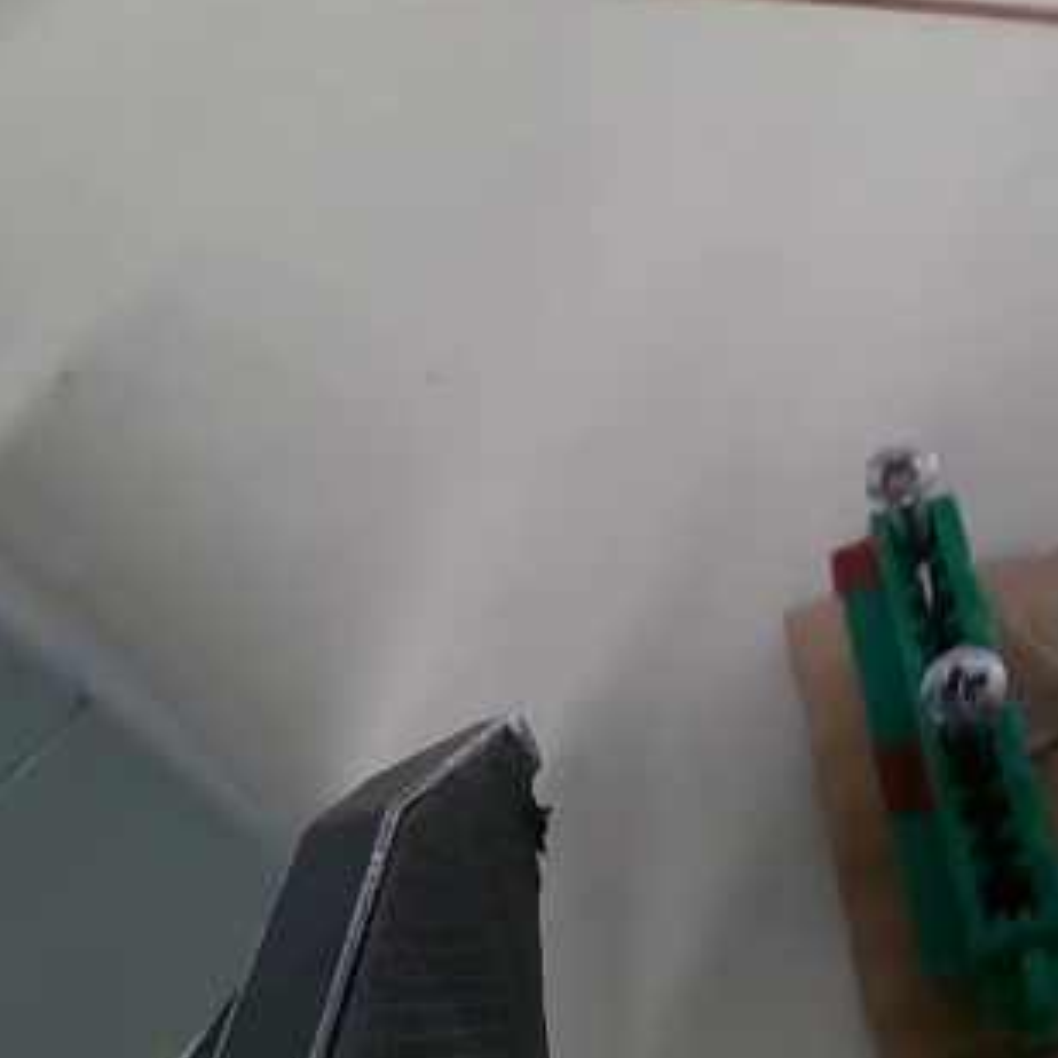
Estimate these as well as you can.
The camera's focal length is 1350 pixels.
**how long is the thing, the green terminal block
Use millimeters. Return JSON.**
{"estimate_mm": 50}

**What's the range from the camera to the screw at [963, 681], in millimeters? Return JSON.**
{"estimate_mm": 104}

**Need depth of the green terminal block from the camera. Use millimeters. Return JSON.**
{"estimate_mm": 101}

